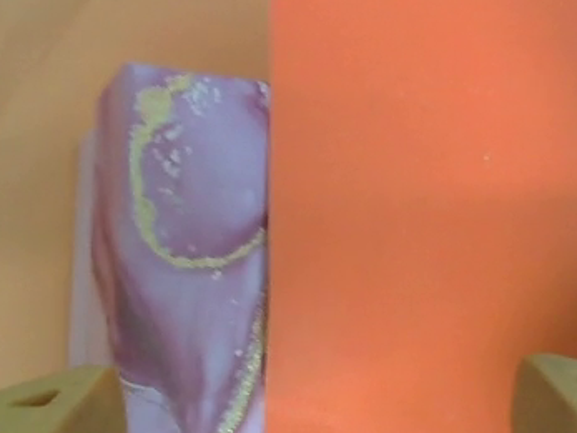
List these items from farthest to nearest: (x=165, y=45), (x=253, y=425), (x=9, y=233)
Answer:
(x=165, y=45), (x=9, y=233), (x=253, y=425)

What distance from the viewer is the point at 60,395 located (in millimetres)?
84

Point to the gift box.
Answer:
(183, 287)

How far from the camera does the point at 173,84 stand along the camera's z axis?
0.444ft

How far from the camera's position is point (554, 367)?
3.42 inches

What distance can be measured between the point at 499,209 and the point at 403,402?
53mm

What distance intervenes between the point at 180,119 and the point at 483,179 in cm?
7.7

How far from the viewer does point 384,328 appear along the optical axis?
0.15m

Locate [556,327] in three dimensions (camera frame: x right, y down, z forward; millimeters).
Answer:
(72, 30, 175)

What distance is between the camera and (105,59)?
198 mm

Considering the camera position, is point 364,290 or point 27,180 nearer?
point 364,290

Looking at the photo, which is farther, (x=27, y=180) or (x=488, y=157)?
(x=27, y=180)

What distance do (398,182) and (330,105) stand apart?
0.02 metres

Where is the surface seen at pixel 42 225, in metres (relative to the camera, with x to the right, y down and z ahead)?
(-0.069, 0.002, 0.186)

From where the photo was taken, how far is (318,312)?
144 millimetres

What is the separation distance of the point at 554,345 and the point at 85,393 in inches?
5.28

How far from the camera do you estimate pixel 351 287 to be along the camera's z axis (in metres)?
0.15

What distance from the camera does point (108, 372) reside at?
9.3cm
